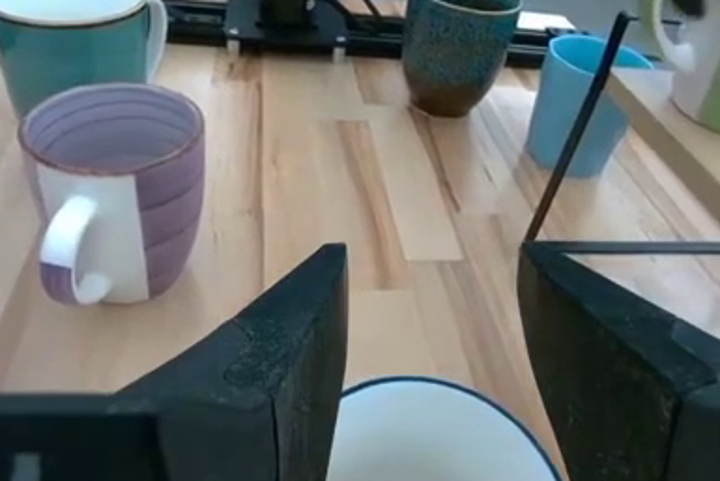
Suppose the wrist-camera picture is spun 180 degrees. Of the white handle located at [77, 212] or the green mug located at [77, 23], which ends up closer to the image's top?
Answer:
The white handle
If someone blew on the thin black frame rod located at [621, 23] from the side facing away from the middle of the photo, which way would it drift in the image, right or left?
Answer:
Left
After a left-right flip of the picture, where would the thin black frame rod located at [621, 23] sit relative to the white handle located at [77, 212]: right or left?
Answer:
Left
Does the right half of the photo contain more or less of the green mug located at [77, 23] than the left half?
Answer:
Less
Is it true that the white handle located at [77, 212] is anywhere but the left half of the image?
Answer:
No
